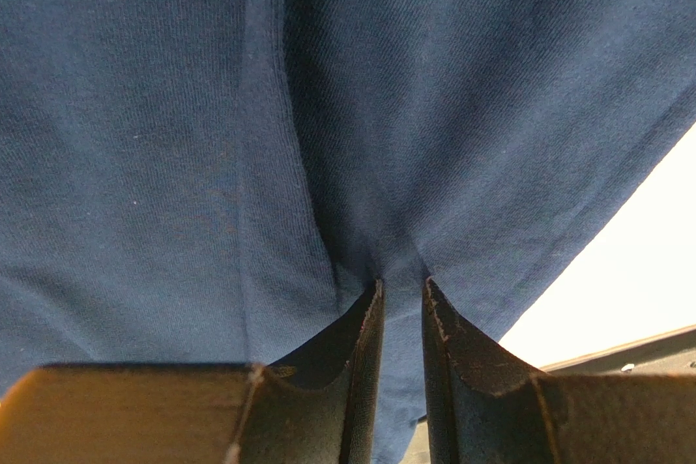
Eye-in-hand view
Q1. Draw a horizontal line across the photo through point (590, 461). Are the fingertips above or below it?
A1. above

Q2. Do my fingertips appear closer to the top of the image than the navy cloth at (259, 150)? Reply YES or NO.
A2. NO

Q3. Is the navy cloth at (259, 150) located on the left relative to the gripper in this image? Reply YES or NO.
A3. YES

